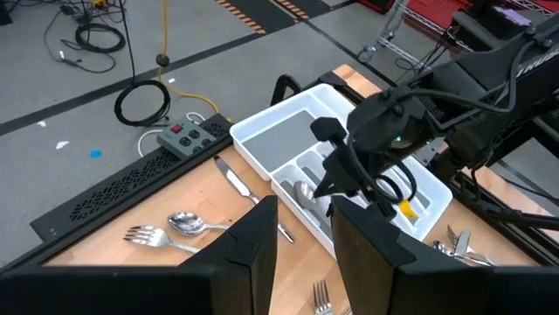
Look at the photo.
(1) Dragging the fork @ x=148, y=235 to the right in the image: away from the centre or toward the centre?
Solution: toward the centre
(2) To look directly at the fork @ x=148, y=235, should a person facing the camera head-on turn right or left?
Solution: right
